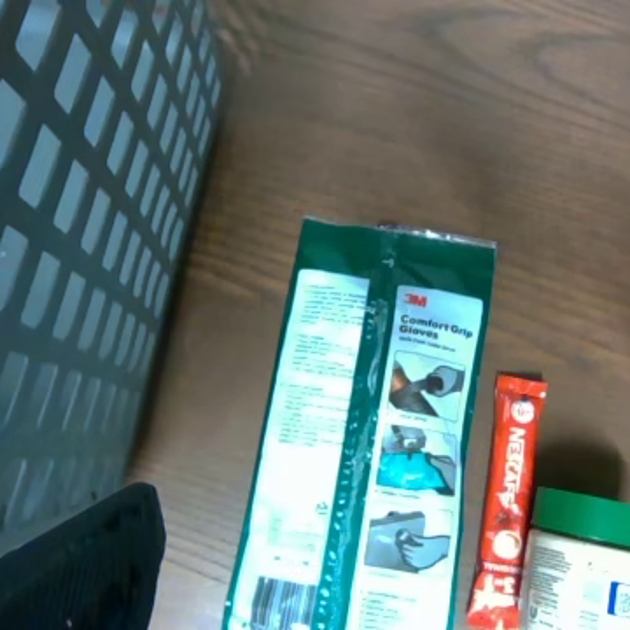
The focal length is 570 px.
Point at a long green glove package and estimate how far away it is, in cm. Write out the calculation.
Location: (349, 545)
Edge pixels: (265, 422), (464, 445)
Size in the image = sqrt((464 - 265)^2 + (445 - 422)^2) = 200 px
Physical size: about 12.9 cm
Distance from the camera = focal length * physical size / size in the image = 570 * 12.9 / 200 = 36.8 cm
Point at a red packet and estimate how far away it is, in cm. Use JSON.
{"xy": [520, 392], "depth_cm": 38.0}
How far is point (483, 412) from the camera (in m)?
0.38
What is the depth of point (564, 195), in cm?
42.6
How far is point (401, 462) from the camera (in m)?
0.36
